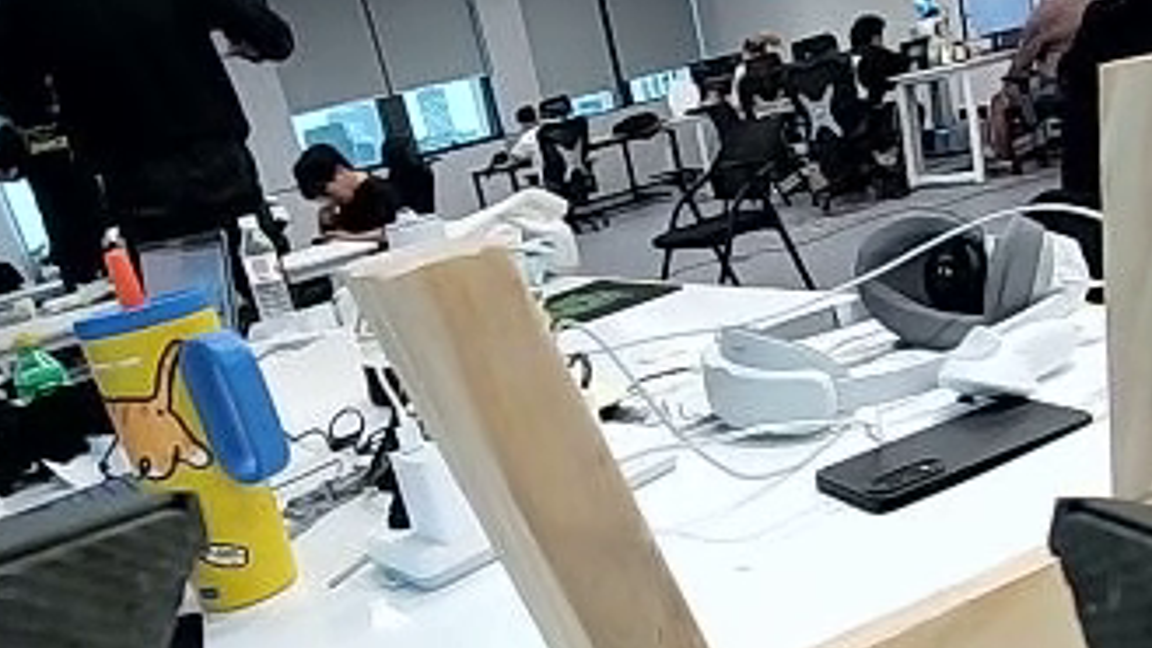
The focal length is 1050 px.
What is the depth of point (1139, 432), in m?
0.242
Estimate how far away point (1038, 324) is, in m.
0.754
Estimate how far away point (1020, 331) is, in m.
0.740
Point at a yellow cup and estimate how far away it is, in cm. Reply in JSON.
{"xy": [183, 390], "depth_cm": 66.6}
